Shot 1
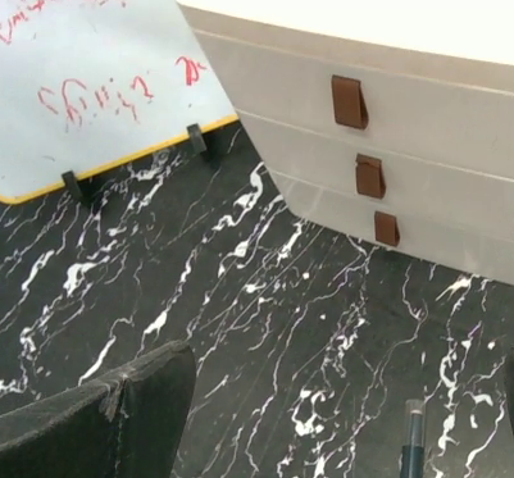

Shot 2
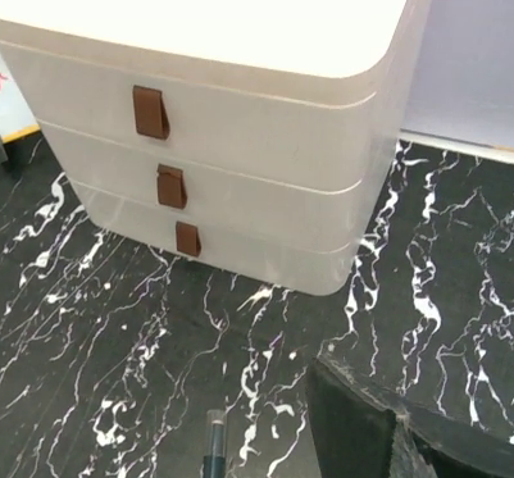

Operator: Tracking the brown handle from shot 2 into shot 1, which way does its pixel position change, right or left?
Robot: right
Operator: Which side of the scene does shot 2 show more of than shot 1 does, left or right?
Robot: right
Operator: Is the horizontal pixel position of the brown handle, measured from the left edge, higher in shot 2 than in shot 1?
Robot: no
